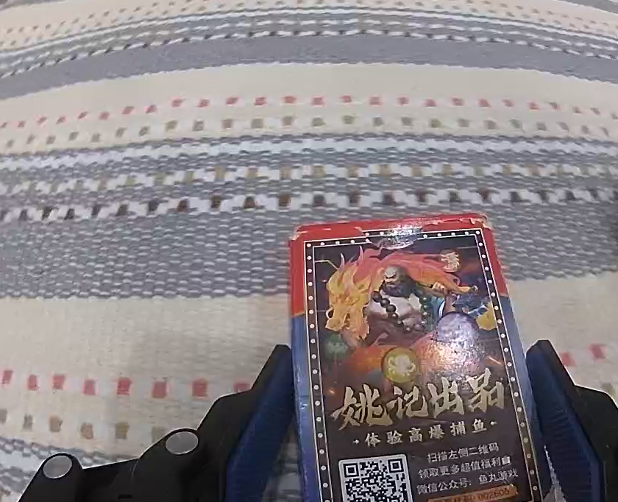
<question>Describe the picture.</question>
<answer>A gripper with black and blue fingers is around a colourful box with Chinese writing, on a striped woven cloth.</answer>
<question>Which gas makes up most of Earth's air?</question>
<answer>Nitrogen</answer>
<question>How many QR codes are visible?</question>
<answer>There is one QR code.</answer>
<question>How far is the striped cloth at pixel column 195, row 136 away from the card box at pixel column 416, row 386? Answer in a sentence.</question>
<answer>The estimated distance from the card box at pixel column 416, row 386 to the striped cloth at pixel column 195, row 136 is 13.8 cm.</answer>
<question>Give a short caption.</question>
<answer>Illustrated box between gripper fingers</answer>
